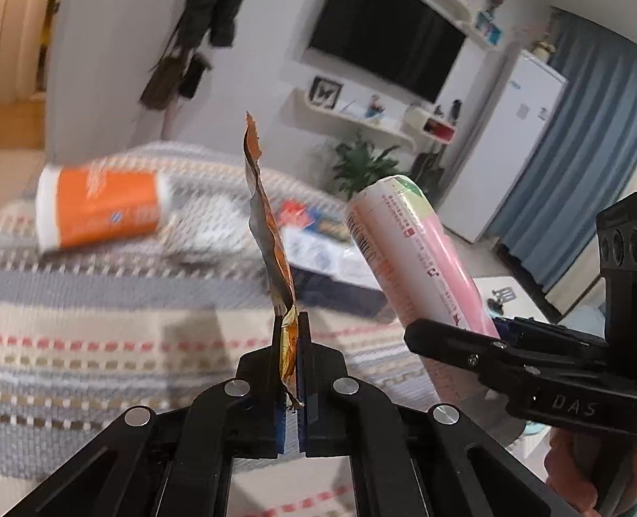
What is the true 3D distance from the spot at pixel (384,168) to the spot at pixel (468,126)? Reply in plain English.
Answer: The real-world distance between the spot at pixel (384,168) and the spot at pixel (468,126) is approximately 1.23 metres.
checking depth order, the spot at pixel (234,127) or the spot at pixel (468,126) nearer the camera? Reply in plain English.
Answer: The nearer to the camera, of the spot at pixel (234,127) and the spot at pixel (468,126), is the spot at pixel (234,127).
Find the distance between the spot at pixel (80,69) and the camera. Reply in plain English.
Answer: By my estimate, the spot at pixel (80,69) is 1.06 metres from the camera.
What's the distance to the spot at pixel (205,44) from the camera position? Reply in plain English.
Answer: Looking through the camera, the spot at pixel (205,44) is about 1.29 metres away.
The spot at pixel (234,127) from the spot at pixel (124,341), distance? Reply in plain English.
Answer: distance from the spot at pixel (234,127) to the spot at pixel (124,341) is roughly 1.75 metres
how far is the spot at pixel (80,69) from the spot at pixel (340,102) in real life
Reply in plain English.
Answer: The spot at pixel (80,69) lies at a distance from the spot at pixel (340,102) of about 1.56 metres.
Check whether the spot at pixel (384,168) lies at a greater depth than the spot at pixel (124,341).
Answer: yes
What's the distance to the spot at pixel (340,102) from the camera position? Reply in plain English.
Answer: By my estimate, the spot at pixel (340,102) is 1.84 metres from the camera.
